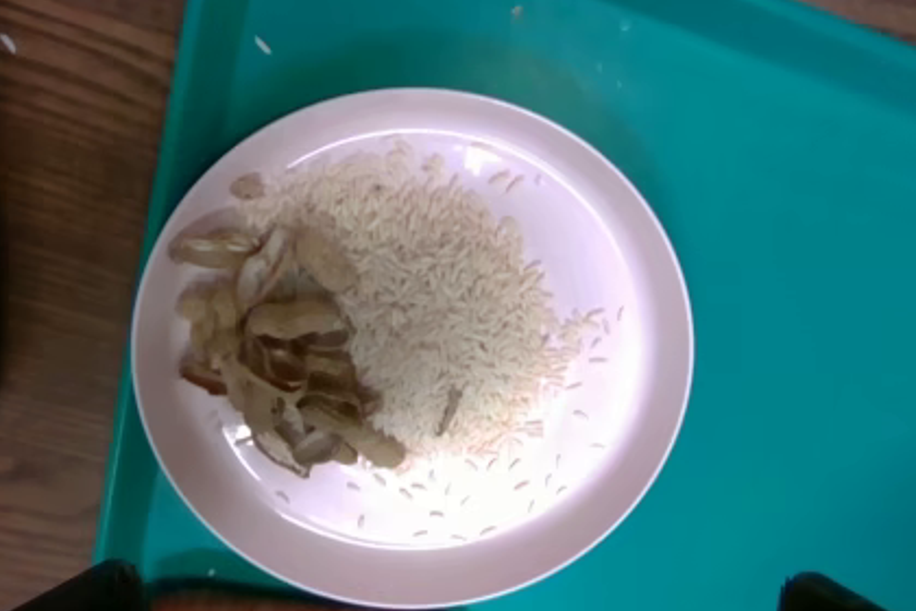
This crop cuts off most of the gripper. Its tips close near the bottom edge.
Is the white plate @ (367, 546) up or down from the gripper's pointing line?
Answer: Down.
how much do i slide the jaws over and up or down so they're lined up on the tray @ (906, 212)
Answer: Right by 16cm / up by 1cm.
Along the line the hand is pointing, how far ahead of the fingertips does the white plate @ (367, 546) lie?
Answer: Approximately 14cm.
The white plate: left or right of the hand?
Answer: Left.
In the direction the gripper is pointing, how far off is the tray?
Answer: Approximately 18cm.
